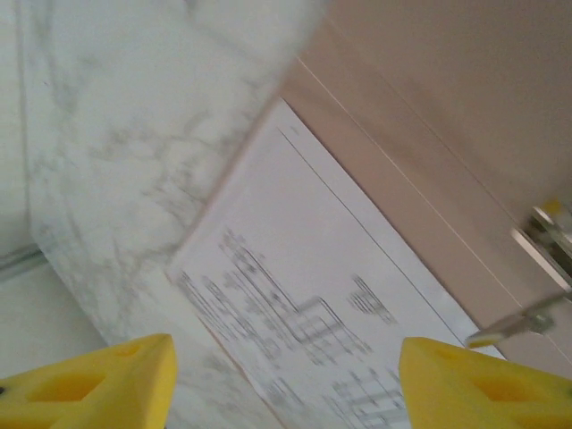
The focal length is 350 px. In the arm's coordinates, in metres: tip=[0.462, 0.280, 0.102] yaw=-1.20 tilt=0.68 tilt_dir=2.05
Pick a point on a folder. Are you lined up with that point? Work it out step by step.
Folder: at (429, 134)
Where the gripper would land if lowered vertically: (411, 229)
Gap right in the image ≈ 0.001 m
Gap up in the image ≈ 0.041 m
Image right, in the arm's axes = (cos(yaw), sin(yaw)) = (cos(-1.20), sin(-1.20)) = (0.362, -0.932)
Image up, in the arm's axes = (-sin(yaw), cos(yaw)) = (0.932, 0.362)
Move = gap right × image right + gap up × image up = 0.001 × (0.362, -0.932) + 0.041 × (0.932, 0.362) = (0.039, 0.014) m
New position = tip + move = (0.462, 0.280) + (0.039, 0.014) = (0.501, 0.294) m
Length of the move = √(0.039² + 0.014²) = 0.041 m
Lined up (within 0.02 m)? 0.041 ≥ 0.02, so no
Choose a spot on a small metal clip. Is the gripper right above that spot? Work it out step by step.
Small metal clip: at (532, 308)
Where the gripper would land if lowered vertically: (411, 229)
Gap right in the image ≈ 0.050 m
Gap up in the image ≈ -0.017 m
Image right, in the arm's axes = (cos(yaw), sin(yaw)) = (cos(-1.20), sin(-1.20)) = (0.362, -0.932)
Image up, in the arm's axes = (-sin(yaw), cos(yaw)) = (0.932, 0.362)
Move = gap right × image right + gap up × image up = 0.050 × (0.362, -0.932) + (-0.017) × (0.932, 0.362) = (0.002, -0.053) m
New position = tip + move = (0.462, 0.280) + (0.002, -0.053) = (0.464, 0.227) m
Length of the move = √(0.002² + (-0.053)²) = 0.053 m
Lined up (within 0.02 m)? 0.053 ≥ 0.02, so no
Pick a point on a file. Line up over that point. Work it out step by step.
File: at (313, 295)
Where the gripper would land if lowered vertically: (411, 229)
Gap right in the image ≈ -0.048 m
Gap up in the image ≈ -0.063 m
Image right, in the arm's axes = (cos(yaw), sin(yaw)) = (cos(-1.20), sin(-1.20)) = (0.362, -0.932)
Image up, in the arm's axes = (-sin(yaw), cos(yaw)) = (0.932, 0.362)
Move = gap right × image right + gap up × image up = -0.048 × (0.362, -0.932) + (-0.063) × (0.932, 0.362) = (-0.076, 0.022) m
New position = tip + move = (0.462, 0.280) + (-0.076, 0.022) = (0.386, 0.302) m
Length of the move = √((-0.076)² + 0.022²) = 0.079 m
Lined up before the move (within 0.02 m)? 0.079 ≥ 0.02, so no
